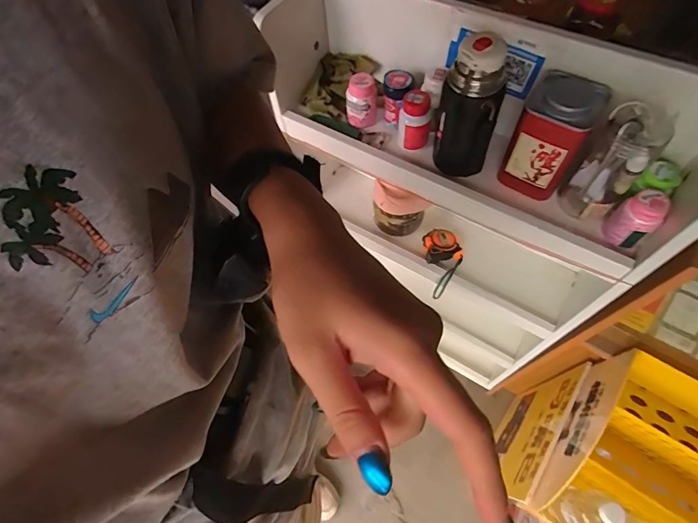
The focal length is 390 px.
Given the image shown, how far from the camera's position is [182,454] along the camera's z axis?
0.204m

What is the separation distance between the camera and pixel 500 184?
0.586m

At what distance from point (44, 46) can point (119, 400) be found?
0.480ft

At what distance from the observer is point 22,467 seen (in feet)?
0.505

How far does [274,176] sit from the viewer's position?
9.02 inches

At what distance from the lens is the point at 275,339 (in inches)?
12.65

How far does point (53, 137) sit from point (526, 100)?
0.553 m

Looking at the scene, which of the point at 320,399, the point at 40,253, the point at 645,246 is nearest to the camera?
the point at 40,253

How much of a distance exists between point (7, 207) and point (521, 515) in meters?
1.136

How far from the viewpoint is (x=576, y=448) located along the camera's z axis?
660mm

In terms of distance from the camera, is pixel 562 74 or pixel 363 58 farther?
pixel 363 58

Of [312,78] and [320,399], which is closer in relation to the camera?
[320,399]

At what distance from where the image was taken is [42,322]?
0.147 meters

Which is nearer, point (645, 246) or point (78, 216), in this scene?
point (78, 216)

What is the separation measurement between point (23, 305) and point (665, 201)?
1.898 feet

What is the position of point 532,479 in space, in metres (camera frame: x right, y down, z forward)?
(0.333, 0.395, 0.714)

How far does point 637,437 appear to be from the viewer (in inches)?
26.35

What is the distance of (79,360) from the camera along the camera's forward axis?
6.43 inches

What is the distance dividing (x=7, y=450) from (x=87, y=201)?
3.83 inches

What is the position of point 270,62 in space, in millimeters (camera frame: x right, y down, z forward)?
(-65, -167, 331)

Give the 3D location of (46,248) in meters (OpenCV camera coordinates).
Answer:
(-0.106, -0.004, 0.138)

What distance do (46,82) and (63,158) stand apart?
0.081 ft

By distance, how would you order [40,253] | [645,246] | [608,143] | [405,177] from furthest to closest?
[405,177], [645,246], [608,143], [40,253]
